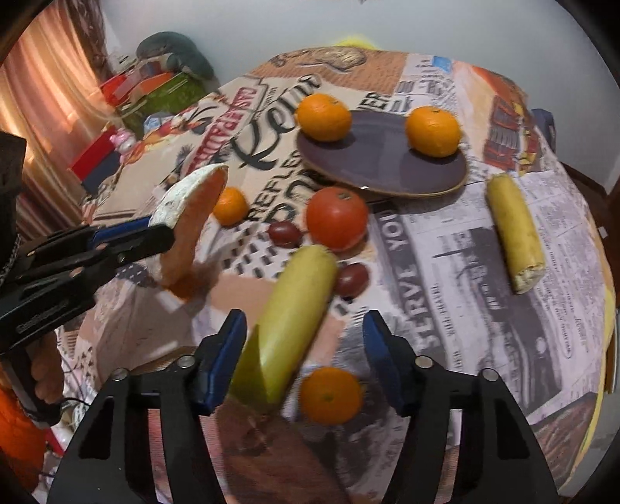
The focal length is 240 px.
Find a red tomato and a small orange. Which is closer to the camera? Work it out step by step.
Red tomato: at (336, 214), depth: about 15.9 cm
Small orange: at (330, 394), depth: about 10.5 cm
Comparison: 10.5 < 15.9
Answer: small orange
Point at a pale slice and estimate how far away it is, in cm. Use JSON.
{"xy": [186, 207], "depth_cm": 13.9}
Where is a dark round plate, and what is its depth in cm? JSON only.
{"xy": [373, 158], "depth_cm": 23.5}
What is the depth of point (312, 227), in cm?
17.2
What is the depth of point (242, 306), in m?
0.170
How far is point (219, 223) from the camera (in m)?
0.227
